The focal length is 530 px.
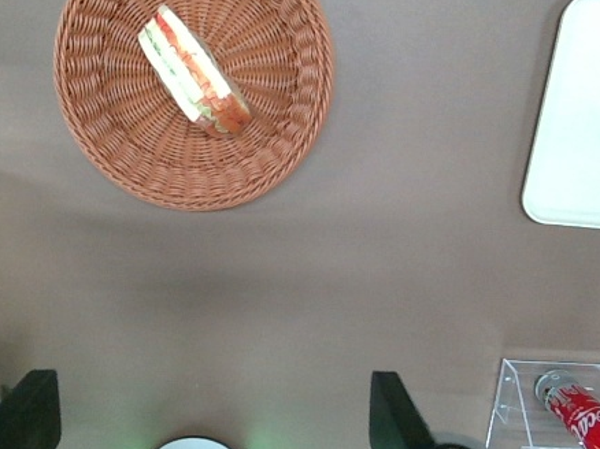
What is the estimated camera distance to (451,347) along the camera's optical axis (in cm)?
71.4

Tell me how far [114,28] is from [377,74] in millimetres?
299

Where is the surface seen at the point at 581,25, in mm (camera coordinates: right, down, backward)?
(312, -223, -609)

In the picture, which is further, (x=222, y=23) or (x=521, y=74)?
(x=521, y=74)

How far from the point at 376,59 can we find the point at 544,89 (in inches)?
7.81

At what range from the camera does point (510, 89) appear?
0.626 m

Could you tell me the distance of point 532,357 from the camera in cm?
72.6

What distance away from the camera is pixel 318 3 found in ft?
1.742

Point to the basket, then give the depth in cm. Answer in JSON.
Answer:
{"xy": [110, 133], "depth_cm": 58.4}

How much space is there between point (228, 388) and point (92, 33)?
471 millimetres

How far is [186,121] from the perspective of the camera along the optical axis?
1.957 feet

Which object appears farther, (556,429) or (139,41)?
(556,429)

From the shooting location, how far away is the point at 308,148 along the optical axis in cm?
57.0

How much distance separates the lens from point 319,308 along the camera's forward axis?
687mm

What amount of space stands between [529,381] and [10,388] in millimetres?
692

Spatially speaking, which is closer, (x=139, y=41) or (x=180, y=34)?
(x=180, y=34)

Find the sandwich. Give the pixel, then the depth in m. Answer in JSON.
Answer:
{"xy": [196, 73], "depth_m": 0.495}

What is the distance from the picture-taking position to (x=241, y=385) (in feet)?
2.330

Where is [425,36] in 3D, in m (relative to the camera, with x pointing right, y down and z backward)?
(0.140, -0.212, -0.603)
